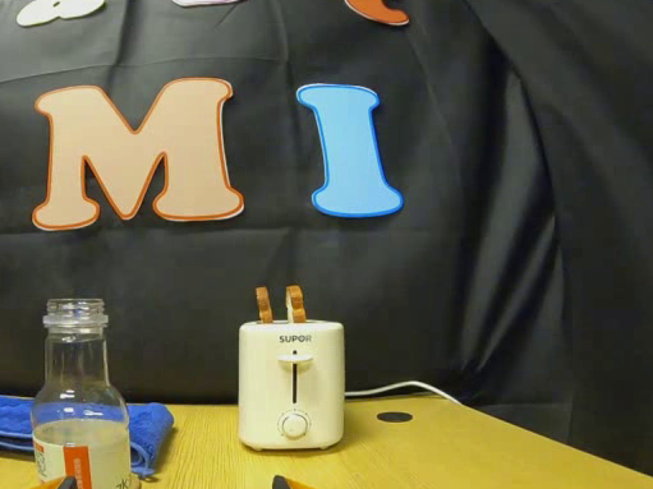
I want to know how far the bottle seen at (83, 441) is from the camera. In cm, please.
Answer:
16.9 cm
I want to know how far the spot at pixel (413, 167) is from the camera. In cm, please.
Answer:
76.9 cm
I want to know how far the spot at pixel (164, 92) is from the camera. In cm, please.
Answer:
68.6 cm
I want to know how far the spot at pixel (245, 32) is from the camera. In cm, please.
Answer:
77.2 cm
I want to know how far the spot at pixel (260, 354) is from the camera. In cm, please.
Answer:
44.4 cm
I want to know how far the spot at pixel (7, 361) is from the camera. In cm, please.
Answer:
54.9 cm
